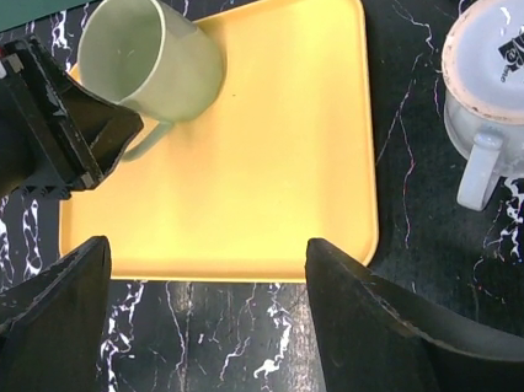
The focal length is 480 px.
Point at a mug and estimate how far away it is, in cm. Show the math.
Pixel: (122, 63)
Opposite edges: (100, 3), (183, 121)
Apparent size = sqrt((183 - 100)**2 + (121 - 3)**2) = 144 px
Physical size ~ 11.2 cm
Distance = focal length * physical size / apparent size = 480 * 11.2 / 144 = 37.3 cm
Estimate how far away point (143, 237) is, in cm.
43.4
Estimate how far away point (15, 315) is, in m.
0.086
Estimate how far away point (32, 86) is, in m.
0.276
